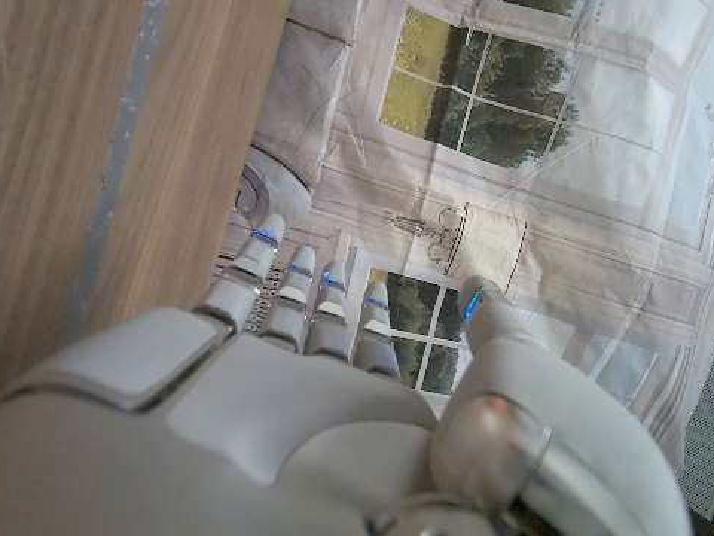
1. Tell me the distance from the viewpoint to pixel <710, 174>. In centimetres, please. Just the number.
51.2
2. What's the distance to pixel <565, 142> from the camera position, in centimetres? Just the number.
47.8
3. Of the two, pixel <415, 195> and pixel <82, 294>, which is closest to the camera?
pixel <82, 294>
